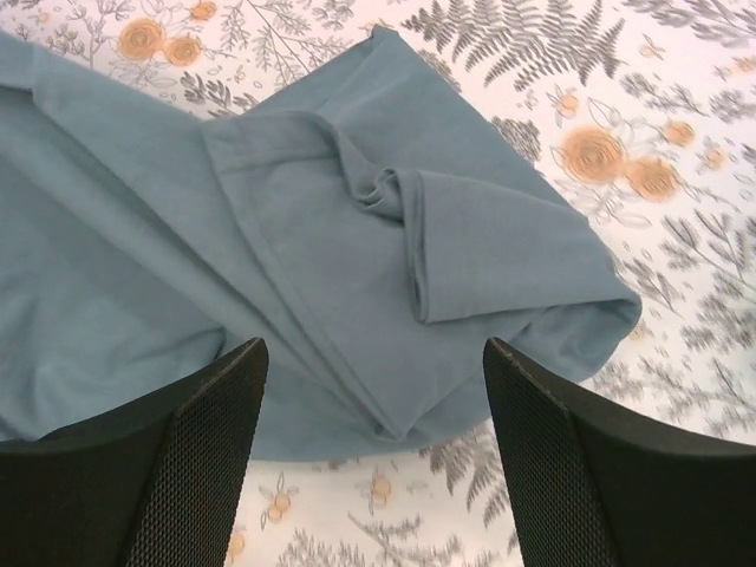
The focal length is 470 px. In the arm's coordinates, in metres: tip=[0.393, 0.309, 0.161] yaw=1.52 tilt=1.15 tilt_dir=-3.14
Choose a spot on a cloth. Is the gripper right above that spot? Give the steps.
Cloth: pixel (352, 223)
Spot straight below the gripper: (396, 374)
Error right in the image ≈ -0.022 m
Error up in the image ≈ 0.079 m
Image right, in the arm's axes = (cos(yaw), sin(yaw)) = (cos(1.52), sin(1.52)) = (0.051, 0.999)
Image up, in the arm's axes = (-sin(yaw), cos(yaw)) = (-0.999, 0.051)
Move = error right × image right + error up × image up = -0.022 × (0.051, 0.999) + 0.079 × (-0.999, 0.051) = (-0.080, -0.018) m
New position = tip + move = (0.393, 0.309) + (-0.080, -0.018) = (0.313, 0.291) m
Length of the move = √((-0.080)² + (-0.018)²) = 0.082 m
Lined up (within 0.02 m)? 0.082 ≥ 0.02, so no
